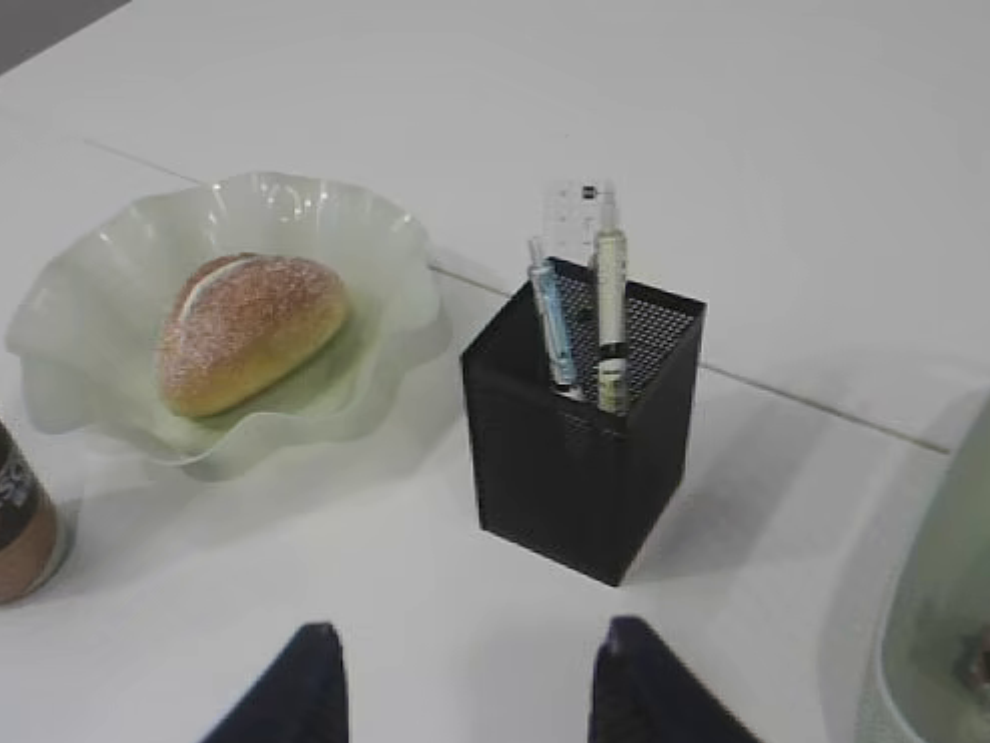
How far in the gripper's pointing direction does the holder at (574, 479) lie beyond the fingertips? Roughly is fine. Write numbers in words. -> Twenty-five centimetres.
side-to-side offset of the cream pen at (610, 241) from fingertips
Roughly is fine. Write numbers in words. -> Right: six centimetres.
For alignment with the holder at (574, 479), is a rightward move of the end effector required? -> Yes.
